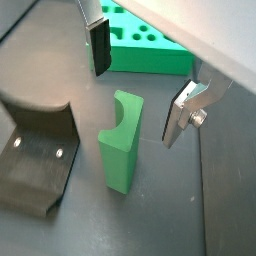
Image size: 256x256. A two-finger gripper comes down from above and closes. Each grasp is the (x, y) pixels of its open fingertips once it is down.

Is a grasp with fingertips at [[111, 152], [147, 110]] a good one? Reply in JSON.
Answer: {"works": false, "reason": "finger_hits_object"}

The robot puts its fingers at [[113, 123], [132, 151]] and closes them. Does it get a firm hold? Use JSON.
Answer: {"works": false, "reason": "too_narrow"}

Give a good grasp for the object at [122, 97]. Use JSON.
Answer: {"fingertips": [[105, 108], [142, 170]]}

